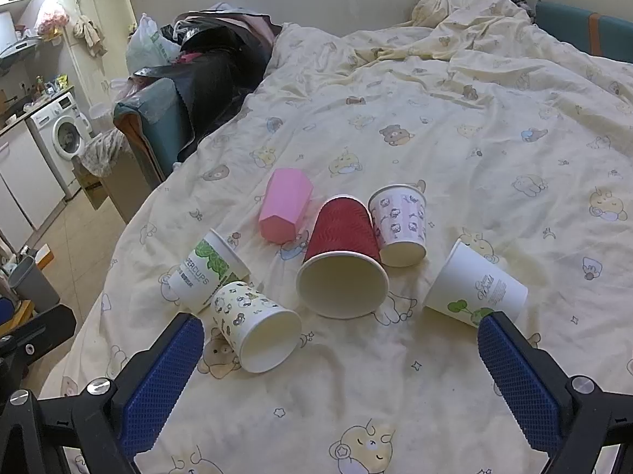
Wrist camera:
Q1. An instruction says 'move ___ from the pink-print cup at pixel (400, 223) to reach the pink faceted cup at pixel (286, 204)' in the camera's view. Which word would make it wrong, right or left?
A1. right

Q2. If an ultrasonic sensor beside the lens pinged both, which echo would return first: the cartoon-print cup at pixel (256, 326) or the pink faceted cup at pixel (286, 204)?
A2. the cartoon-print cup

Q3. Assuming the pink faceted cup at pixel (286, 204) and the cartoon-print cup at pixel (256, 326) were identical in real size, which would cover more pixels, the pink faceted cup at pixel (286, 204) or the cartoon-print cup at pixel (256, 326)?
A3. the cartoon-print cup

Q4. Sweeping the gripper from the image's right edge toward its left edge, which object does it meet first, the pink faceted cup at pixel (286, 204) or the pink-print cup at pixel (400, 223)?
A4. the pink-print cup

